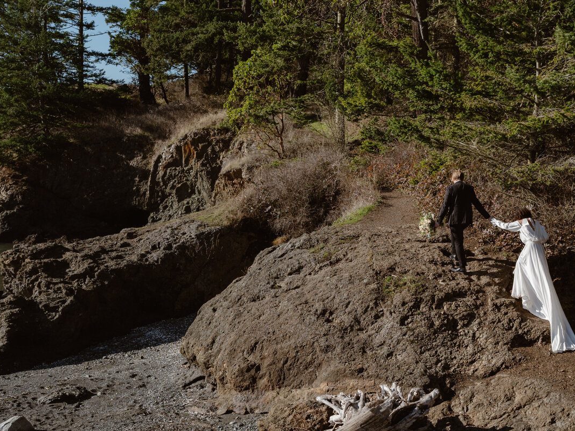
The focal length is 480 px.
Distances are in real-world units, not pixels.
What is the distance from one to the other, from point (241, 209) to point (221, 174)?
4.57 m

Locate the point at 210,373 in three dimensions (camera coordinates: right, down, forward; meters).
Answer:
(-1.30, 2.69, 8.16)

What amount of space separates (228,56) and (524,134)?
23.9m

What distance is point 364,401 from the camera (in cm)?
556

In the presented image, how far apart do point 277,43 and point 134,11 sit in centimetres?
1901

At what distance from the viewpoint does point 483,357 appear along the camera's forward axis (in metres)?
6.36

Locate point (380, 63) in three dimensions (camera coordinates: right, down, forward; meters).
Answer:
(1.85, -3.00, 9.36)

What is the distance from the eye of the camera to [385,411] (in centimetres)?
531

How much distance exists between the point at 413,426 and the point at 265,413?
229cm

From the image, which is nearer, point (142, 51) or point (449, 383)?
point (449, 383)

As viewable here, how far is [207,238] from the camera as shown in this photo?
13596 mm

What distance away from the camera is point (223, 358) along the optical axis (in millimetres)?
7772

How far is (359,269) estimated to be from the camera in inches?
318

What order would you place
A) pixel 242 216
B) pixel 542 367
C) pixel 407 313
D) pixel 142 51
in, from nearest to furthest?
pixel 542 367
pixel 407 313
pixel 242 216
pixel 142 51

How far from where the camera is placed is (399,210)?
1162 centimetres

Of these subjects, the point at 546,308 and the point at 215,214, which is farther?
the point at 215,214

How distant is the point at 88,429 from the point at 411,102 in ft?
26.1

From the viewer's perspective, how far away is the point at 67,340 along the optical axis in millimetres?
10837

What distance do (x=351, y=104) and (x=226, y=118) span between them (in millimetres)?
9666

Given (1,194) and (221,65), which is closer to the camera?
(1,194)

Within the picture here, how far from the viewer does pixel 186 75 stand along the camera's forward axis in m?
30.1

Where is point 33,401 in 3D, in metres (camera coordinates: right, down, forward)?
(-4.20, 3.07, 7.98)

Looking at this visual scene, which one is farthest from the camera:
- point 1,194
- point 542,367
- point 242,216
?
point 1,194
